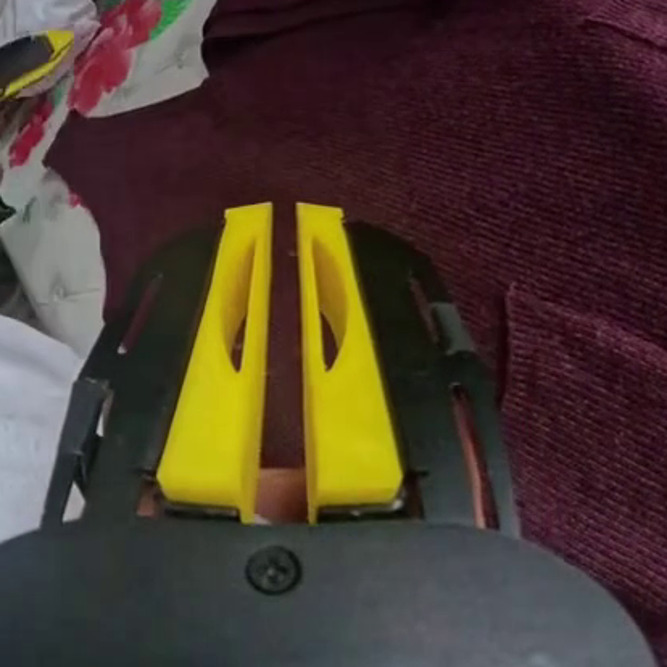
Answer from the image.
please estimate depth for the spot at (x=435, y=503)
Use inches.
It's 2.6 in away.
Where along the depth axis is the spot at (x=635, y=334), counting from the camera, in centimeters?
Estimated at 19.9 cm.
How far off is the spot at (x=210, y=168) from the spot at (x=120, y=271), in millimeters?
131 mm
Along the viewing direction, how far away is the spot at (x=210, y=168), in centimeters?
The depth is 34.8 cm.
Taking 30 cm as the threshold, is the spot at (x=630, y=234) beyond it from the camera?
No.
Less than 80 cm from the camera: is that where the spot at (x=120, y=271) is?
Yes.
